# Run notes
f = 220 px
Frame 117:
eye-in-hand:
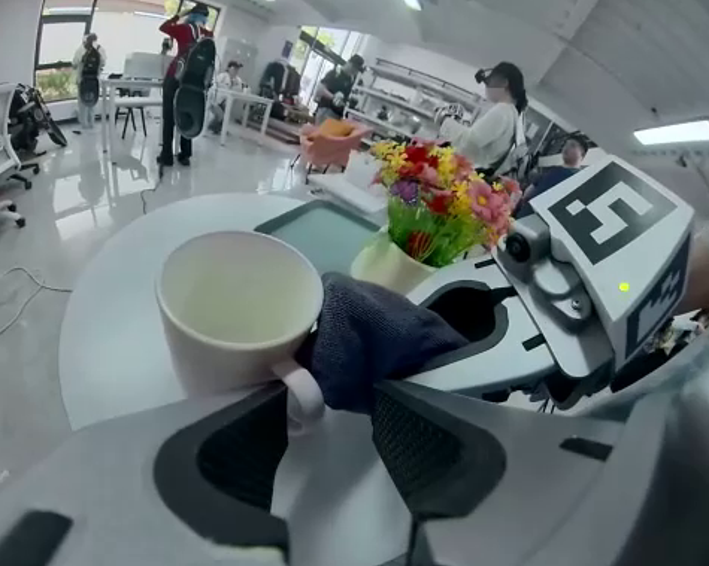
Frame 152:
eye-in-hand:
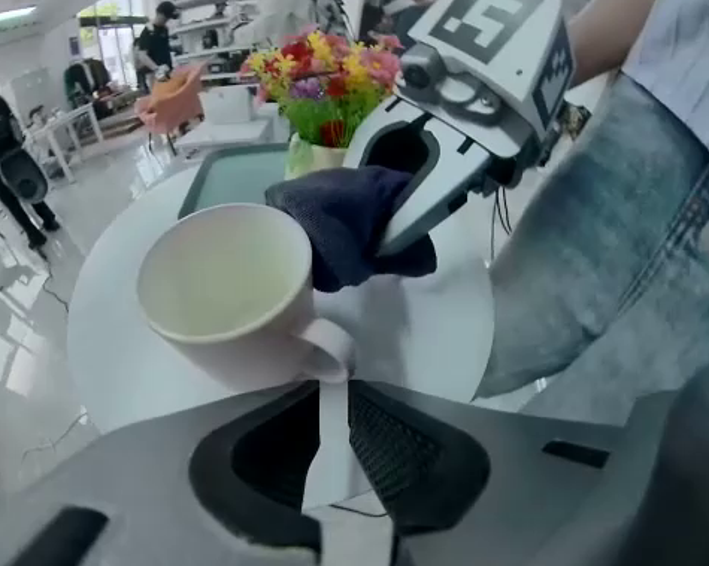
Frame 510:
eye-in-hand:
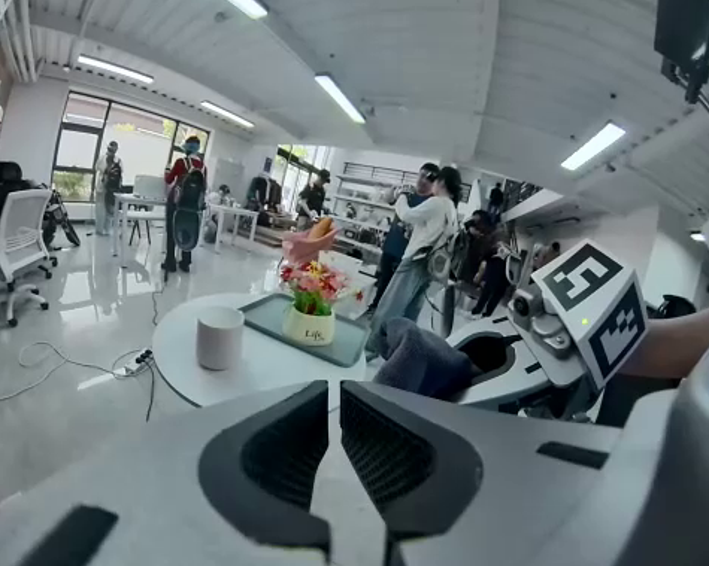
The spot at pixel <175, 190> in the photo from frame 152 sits 25 centimetres from the camera.
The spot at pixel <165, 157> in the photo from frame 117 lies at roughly 143 centimetres from the camera.
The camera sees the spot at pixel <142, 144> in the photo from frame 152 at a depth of 167 centimetres.
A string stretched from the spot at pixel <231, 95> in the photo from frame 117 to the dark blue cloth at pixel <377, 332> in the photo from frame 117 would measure 341 centimetres.
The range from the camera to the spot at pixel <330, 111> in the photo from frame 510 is 299 centimetres.
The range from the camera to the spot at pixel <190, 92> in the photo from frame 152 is 135 centimetres.
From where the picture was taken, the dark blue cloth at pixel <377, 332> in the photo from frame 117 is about 10 centimetres away.
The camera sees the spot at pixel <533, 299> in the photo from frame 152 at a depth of 17 centimetres.
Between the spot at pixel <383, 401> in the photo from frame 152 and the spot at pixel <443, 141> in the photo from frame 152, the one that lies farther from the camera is the spot at pixel <443, 141> in the photo from frame 152.
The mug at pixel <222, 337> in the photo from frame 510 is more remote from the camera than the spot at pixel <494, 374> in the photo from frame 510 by 18 centimetres.
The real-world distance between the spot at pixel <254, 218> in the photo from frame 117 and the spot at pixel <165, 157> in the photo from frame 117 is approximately 216 centimetres.
